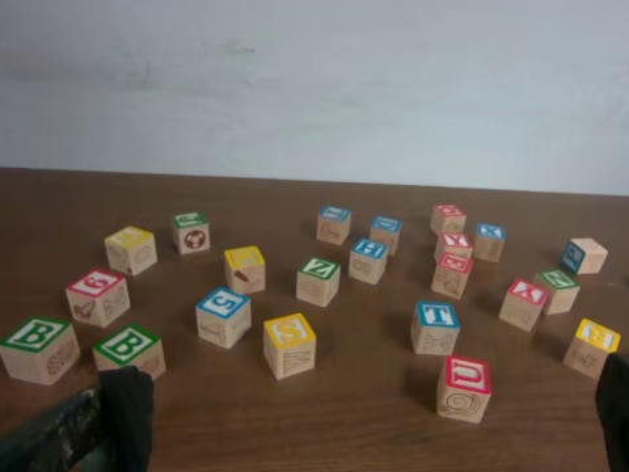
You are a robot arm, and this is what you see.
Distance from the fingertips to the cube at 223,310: 249 millimetres.
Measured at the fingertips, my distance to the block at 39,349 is 271 millimetres.
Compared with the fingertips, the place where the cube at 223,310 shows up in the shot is higher.
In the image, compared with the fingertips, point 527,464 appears lower.
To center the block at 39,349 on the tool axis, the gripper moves 205 millimetres to the left and 111 millimetres down.
